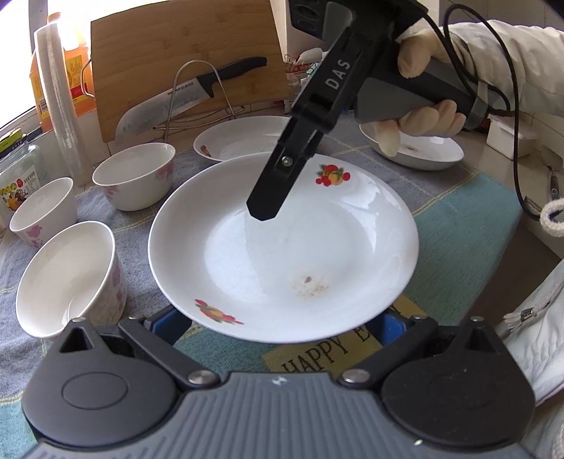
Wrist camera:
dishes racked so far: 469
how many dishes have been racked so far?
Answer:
469 dishes
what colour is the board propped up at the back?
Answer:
The board is brown.
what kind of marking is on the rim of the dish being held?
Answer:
small red fruit or flower motifs
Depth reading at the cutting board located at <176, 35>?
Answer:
About 0.332 meters.
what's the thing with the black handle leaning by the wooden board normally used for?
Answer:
It's normally used for cutting or chopping food.
